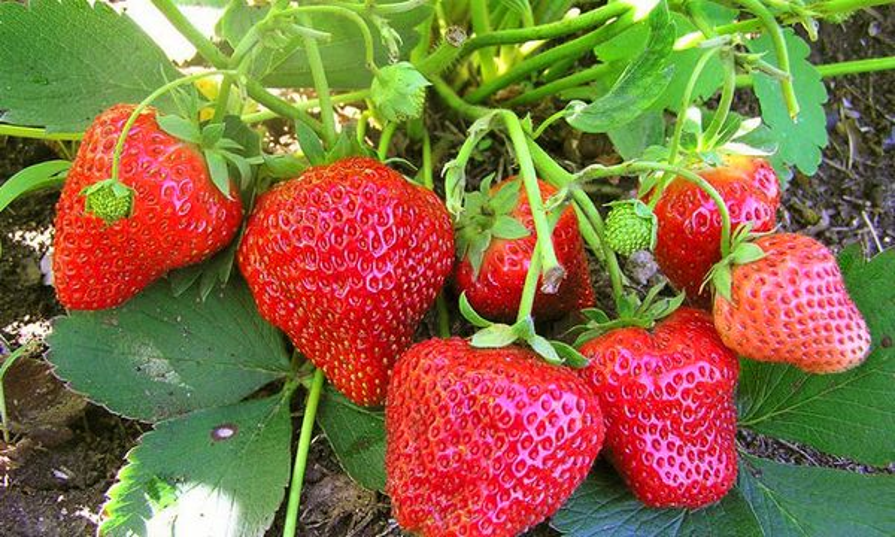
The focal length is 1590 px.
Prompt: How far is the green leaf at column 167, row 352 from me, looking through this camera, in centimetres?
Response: 34.5 centimetres

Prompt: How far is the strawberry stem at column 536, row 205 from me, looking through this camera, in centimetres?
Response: 30.1 centimetres

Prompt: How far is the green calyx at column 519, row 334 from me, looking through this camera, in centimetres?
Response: 30.0 centimetres

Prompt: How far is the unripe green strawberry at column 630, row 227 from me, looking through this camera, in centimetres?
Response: 30.0 centimetres

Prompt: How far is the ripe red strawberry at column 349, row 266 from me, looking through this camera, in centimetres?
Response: 31.2 centimetres

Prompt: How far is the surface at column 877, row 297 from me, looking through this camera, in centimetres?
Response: 33.6 centimetres

